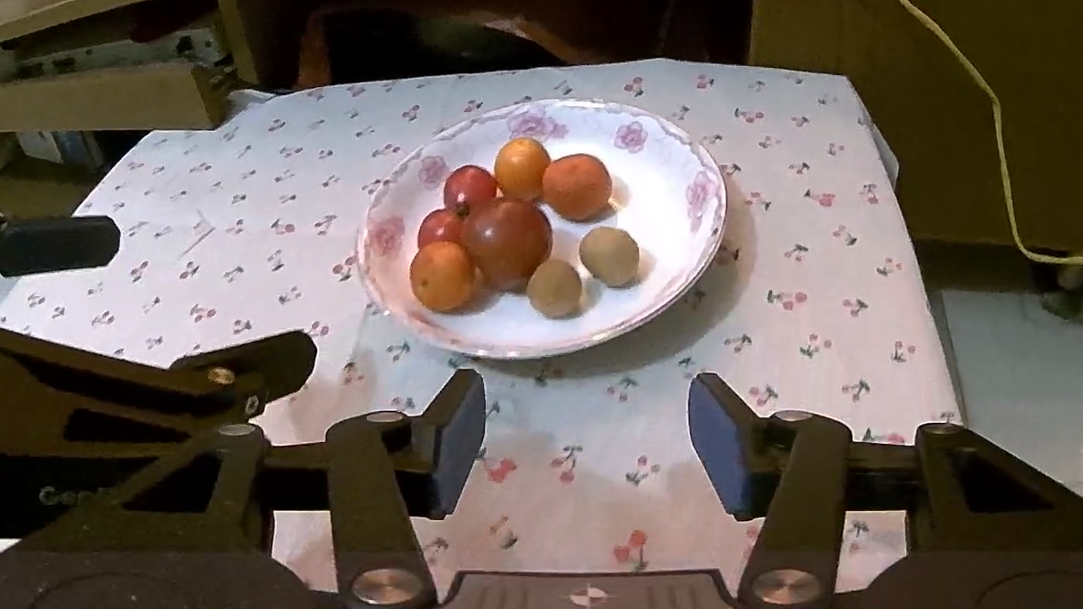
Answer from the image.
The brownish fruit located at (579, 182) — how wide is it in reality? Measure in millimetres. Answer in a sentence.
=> The brownish fruit located at (579, 182) has a width of 34 millimetres.
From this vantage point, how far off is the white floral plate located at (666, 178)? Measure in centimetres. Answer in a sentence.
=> The range from the camera to the white floral plate located at (666, 178) is 35.5 centimetres.
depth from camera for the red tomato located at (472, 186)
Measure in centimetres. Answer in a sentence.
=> The camera sees the red tomato located at (472, 186) at a depth of 34.4 centimetres.
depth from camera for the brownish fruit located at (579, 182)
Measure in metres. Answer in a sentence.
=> In camera coordinates, the brownish fruit located at (579, 182) has a depth of 0.337 metres.
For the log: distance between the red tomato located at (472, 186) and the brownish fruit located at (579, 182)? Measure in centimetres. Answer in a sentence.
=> The estimated distance from the brownish fruit located at (579, 182) to the red tomato located at (472, 186) is 5.5 centimetres.
